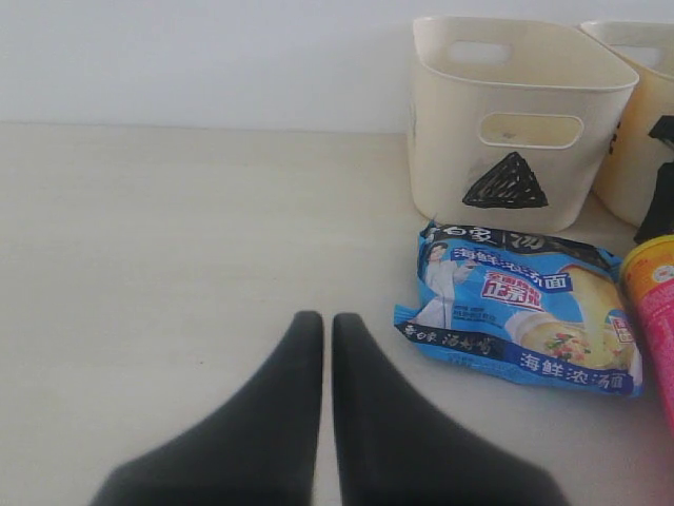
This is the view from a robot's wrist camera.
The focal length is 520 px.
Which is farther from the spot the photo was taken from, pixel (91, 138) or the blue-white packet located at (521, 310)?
Pixel (91, 138).
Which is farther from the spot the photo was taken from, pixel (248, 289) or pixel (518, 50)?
Pixel (518, 50).
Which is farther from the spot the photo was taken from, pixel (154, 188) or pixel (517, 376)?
Pixel (154, 188).
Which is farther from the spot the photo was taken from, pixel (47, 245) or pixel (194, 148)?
Pixel (194, 148).
